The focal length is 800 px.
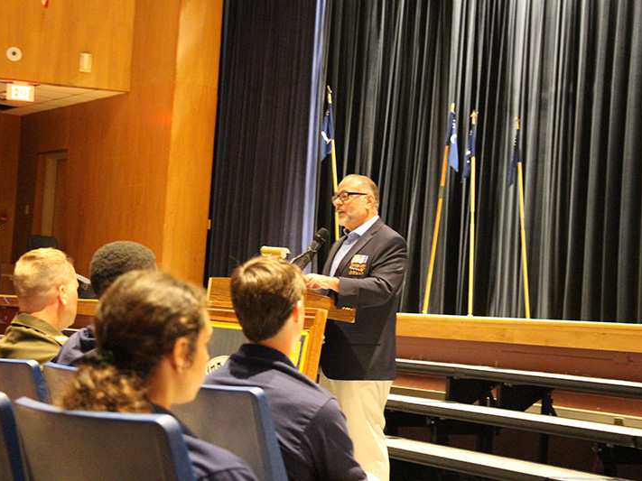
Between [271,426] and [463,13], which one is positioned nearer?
[271,426]

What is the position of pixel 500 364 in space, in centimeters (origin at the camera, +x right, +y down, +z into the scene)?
(108, 75, 479)

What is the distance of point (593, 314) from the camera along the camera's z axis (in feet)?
19.6

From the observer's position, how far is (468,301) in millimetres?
6803

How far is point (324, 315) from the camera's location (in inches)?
124

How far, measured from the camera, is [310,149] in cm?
784

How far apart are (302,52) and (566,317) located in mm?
3707

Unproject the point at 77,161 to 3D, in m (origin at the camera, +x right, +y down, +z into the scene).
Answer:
(-2.89, -0.93, 9.48)

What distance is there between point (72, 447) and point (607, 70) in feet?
19.2

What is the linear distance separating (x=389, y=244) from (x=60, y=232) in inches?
272

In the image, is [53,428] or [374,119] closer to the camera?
[53,428]

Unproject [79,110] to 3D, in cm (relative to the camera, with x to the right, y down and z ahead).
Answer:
(-288, -155, 950)

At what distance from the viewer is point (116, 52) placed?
870 centimetres

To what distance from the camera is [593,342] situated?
4.30 m

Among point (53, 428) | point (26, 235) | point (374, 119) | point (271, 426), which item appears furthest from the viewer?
point (26, 235)

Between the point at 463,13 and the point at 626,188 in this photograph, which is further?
the point at 463,13

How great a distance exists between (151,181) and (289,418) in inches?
278

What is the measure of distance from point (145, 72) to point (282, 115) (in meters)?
1.67

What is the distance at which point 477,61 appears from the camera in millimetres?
6966

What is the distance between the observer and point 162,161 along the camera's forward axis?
27.3ft

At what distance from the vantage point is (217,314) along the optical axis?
3.36m

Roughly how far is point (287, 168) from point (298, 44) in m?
1.25

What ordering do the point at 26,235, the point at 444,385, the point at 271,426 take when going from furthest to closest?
the point at 26,235
the point at 444,385
the point at 271,426
